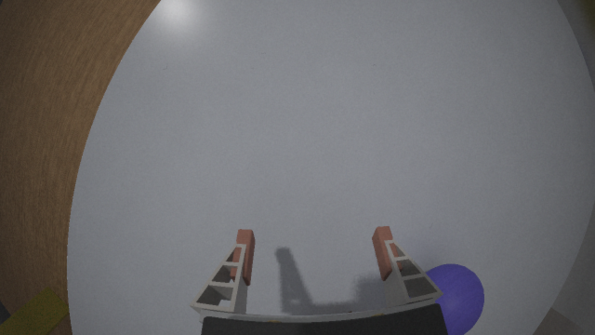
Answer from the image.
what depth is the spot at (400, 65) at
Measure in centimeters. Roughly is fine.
about 14 cm
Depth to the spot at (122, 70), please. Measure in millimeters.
about 119 mm
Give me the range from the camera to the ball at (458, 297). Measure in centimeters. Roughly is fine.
about 11 cm
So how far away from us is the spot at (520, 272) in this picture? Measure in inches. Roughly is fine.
about 8 in
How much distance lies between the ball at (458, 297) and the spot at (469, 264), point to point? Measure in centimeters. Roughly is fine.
about 9 cm
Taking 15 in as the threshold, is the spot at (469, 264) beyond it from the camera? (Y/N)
N
